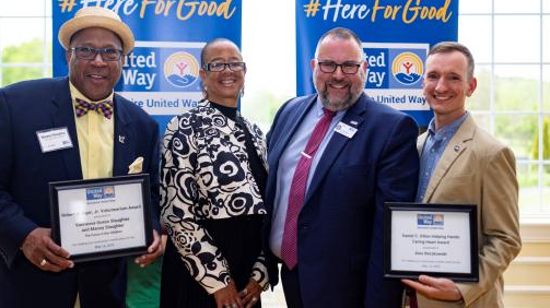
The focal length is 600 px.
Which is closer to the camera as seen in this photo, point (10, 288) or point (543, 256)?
point (10, 288)

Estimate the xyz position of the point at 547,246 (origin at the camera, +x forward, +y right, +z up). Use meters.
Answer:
(4.95, 2.23, -0.76)

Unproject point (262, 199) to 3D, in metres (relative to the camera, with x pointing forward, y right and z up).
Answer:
(2.48, -0.05, -0.19)

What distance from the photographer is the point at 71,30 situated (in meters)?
2.32

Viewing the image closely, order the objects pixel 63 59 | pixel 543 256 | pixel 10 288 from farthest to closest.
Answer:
pixel 543 256 > pixel 63 59 > pixel 10 288

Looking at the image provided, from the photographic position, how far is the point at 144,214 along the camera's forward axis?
6.99 feet

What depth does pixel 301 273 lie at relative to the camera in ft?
7.70

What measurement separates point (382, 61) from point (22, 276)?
8.29 feet

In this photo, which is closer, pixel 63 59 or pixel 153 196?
pixel 153 196

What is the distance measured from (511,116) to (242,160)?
369cm

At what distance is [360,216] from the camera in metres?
2.31

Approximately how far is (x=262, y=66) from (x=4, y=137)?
3.24 metres

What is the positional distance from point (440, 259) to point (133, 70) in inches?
88.6

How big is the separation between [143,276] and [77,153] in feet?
3.18

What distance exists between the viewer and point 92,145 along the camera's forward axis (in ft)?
7.38

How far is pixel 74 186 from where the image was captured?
2001mm

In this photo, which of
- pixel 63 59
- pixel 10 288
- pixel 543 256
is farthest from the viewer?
pixel 543 256

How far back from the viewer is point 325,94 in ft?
8.13

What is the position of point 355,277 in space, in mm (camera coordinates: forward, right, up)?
(2314, 311, -478)

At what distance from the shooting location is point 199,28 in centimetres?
366

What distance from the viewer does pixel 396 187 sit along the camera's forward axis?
2247mm

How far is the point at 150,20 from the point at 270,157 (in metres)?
1.53

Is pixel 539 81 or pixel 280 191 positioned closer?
pixel 280 191
